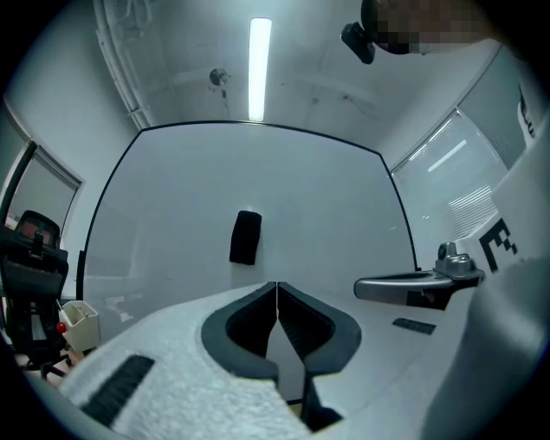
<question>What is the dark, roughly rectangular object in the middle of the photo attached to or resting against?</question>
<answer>The whiteboard</answer>
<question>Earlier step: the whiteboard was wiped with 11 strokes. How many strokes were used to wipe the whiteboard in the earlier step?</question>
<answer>11 strokes</answer>
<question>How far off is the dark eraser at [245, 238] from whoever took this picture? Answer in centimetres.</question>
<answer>That's 26.0 cm.</answer>
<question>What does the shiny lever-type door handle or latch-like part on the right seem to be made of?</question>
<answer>It seems to be made of metal.</answer>
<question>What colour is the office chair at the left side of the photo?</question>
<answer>The office chair is black.</answer>
